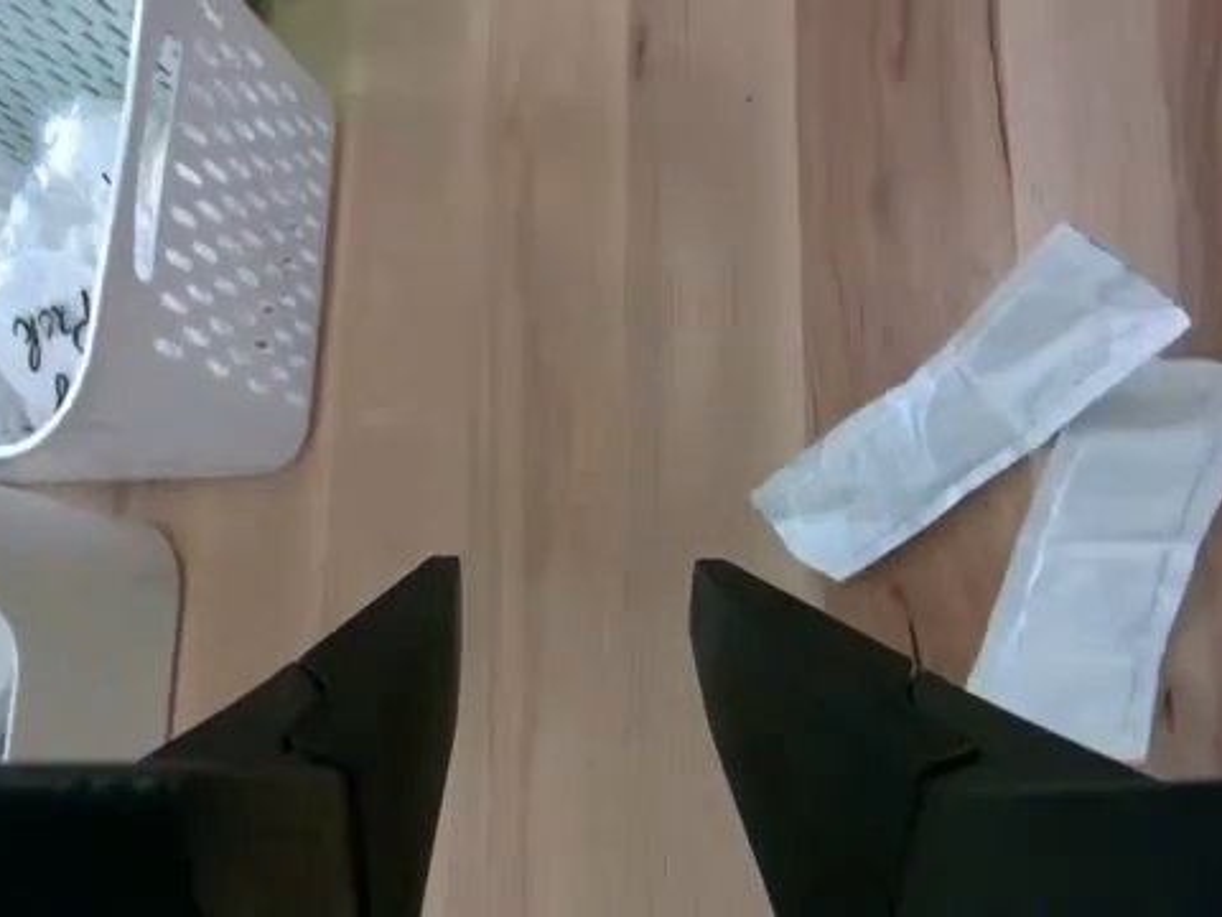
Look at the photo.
will need to grip the small white sachet at (1073, 322), how wide is it
Report lengths in centimeters. A rough figure will do. Answer: 3 centimetres
